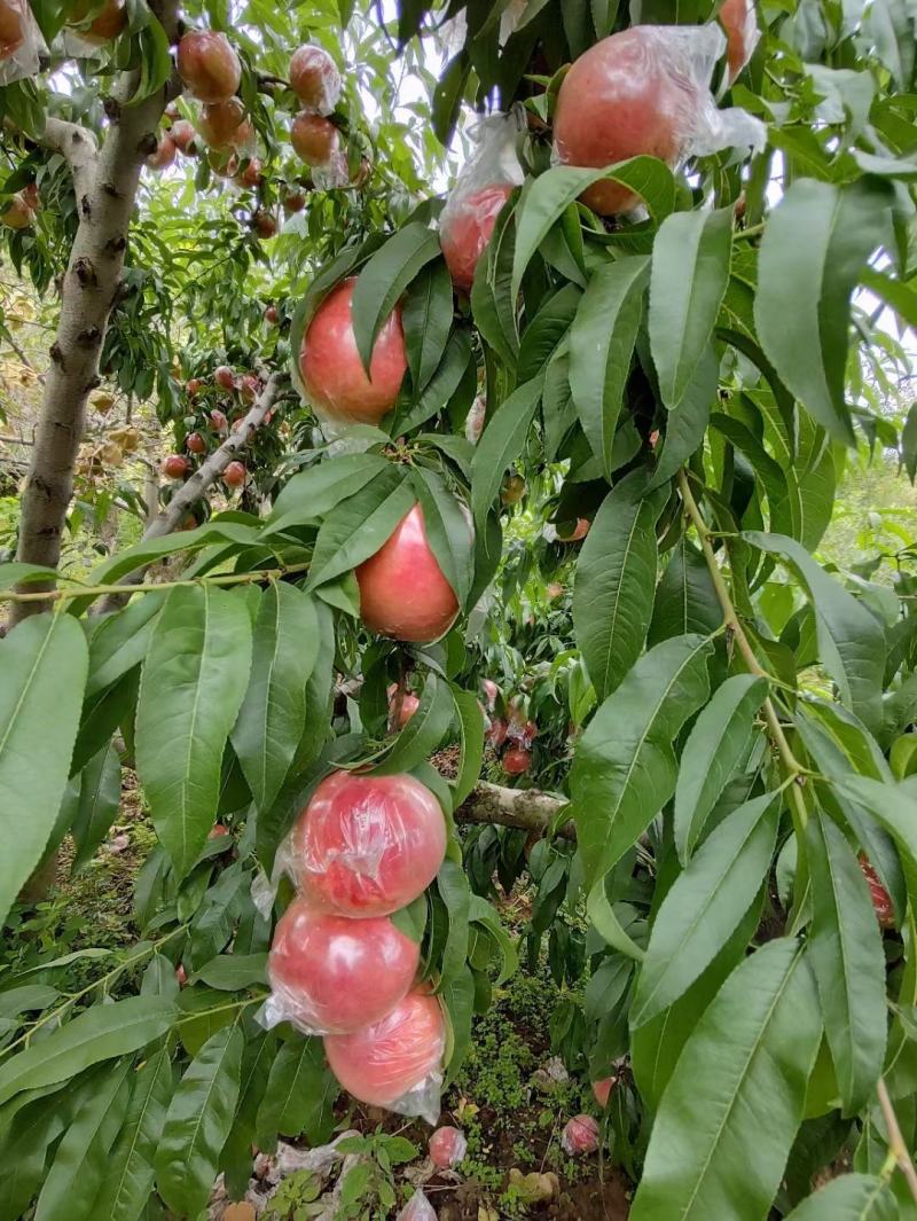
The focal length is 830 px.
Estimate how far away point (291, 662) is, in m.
0.422
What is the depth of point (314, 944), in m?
0.539
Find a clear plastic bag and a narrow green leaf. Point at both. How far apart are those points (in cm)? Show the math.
Clear plastic bag: at (644, 106), depth ~ 45.8 cm
Narrow green leaf: at (847, 962), depth ~ 34.3 cm
Difference in the image plane ~ 42.8 cm
Depth difference = 45.8 - 34.3 = 11.5 cm
Distance = sqrt(difference in the image plane**2 + depth difference**2) = sqrt(42.8**2 + 11.5**2) = 44.3 cm
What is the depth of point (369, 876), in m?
0.511
